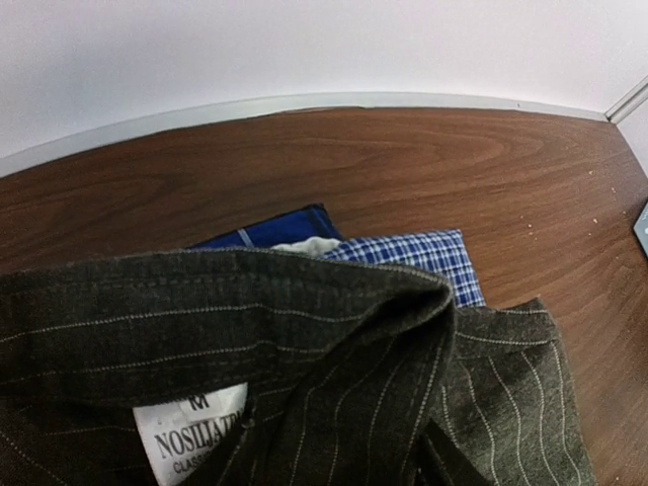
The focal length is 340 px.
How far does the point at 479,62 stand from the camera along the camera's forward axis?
303 mm

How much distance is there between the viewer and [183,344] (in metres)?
0.073

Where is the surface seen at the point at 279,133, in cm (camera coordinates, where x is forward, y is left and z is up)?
(24.6, 4.0, 9.1)

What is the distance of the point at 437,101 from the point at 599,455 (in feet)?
1.282

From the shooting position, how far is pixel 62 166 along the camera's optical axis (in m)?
0.191

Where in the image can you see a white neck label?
(188, 437)

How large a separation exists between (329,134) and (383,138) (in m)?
0.047

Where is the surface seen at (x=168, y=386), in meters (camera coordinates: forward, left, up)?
(0.071, 0.039, -0.032)

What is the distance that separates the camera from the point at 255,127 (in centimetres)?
24.3

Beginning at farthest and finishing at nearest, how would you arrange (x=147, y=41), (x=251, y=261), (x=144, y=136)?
1. (x=144, y=136)
2. (x=147, y=41)
3. (x=251, y=261)

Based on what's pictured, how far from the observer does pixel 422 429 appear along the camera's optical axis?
0.077 m

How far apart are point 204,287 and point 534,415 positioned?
0.364 feet

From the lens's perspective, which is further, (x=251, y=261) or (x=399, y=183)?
(x=399, y=183)

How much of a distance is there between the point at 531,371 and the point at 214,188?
20.5cm

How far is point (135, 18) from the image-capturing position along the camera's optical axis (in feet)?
0.514

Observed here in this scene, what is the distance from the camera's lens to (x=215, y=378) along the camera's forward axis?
0.245ft

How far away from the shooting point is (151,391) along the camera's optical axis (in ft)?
0.230

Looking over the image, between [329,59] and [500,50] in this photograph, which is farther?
[500,50]
